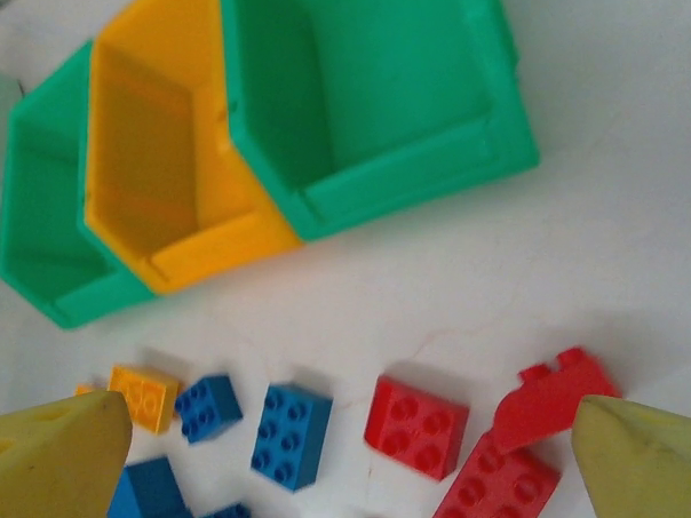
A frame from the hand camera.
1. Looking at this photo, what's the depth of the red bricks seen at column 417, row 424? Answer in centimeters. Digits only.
20.2
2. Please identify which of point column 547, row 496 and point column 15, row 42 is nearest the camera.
point column 547, row 496
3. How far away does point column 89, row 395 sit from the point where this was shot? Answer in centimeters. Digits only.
8.7
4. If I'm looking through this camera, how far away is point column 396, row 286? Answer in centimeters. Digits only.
23.9
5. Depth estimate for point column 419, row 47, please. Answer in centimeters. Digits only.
25.1
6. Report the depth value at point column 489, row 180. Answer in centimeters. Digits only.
19.6
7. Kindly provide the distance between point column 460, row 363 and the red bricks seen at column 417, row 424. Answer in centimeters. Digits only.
3.6
